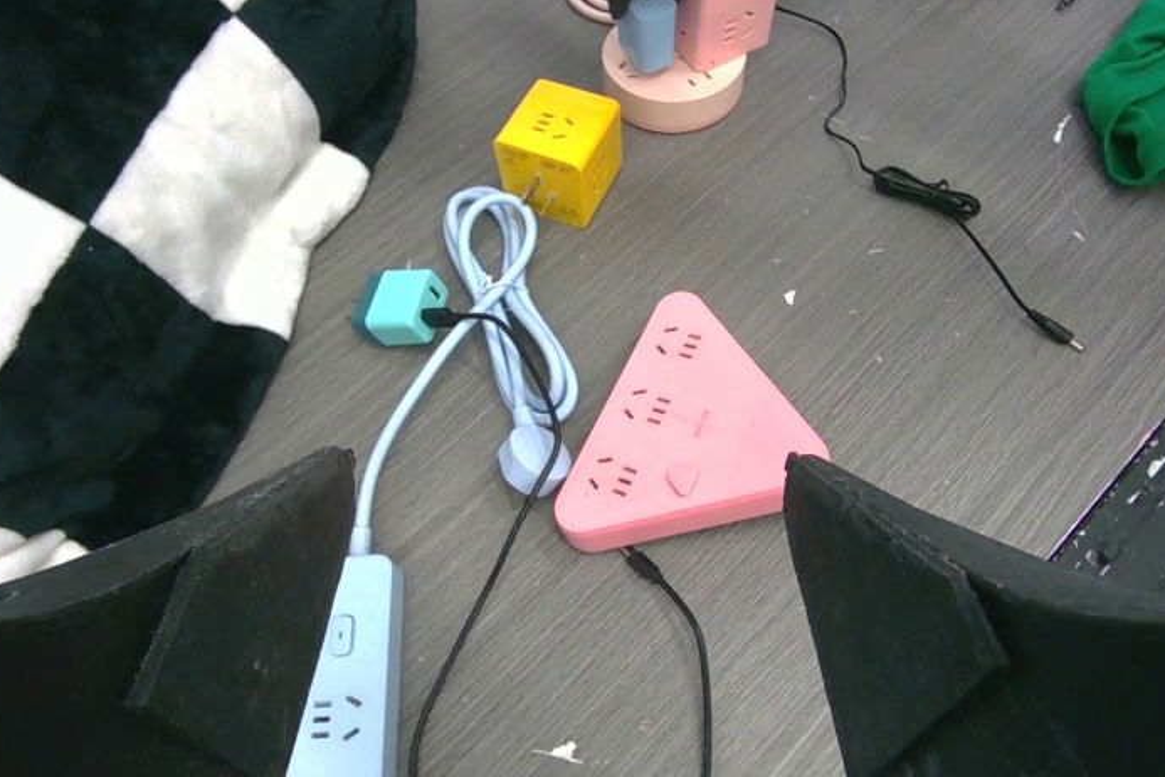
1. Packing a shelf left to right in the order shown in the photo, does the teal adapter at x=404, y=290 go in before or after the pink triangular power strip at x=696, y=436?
Before.
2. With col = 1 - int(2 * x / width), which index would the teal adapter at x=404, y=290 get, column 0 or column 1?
Column 1.
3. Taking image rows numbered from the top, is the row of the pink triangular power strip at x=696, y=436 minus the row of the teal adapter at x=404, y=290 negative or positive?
Positive.
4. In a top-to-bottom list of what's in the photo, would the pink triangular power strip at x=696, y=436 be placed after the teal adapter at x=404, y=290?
Yes.
